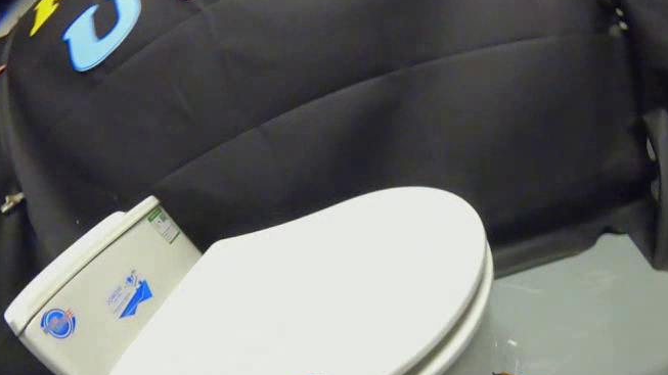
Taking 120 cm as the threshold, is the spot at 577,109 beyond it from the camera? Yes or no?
no
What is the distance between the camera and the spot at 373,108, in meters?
0.686 m
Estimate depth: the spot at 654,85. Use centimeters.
49.0 cm
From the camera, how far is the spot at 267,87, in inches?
27.4 in
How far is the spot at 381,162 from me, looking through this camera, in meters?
0.724 m
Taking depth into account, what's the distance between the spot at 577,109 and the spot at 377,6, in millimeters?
517 mm
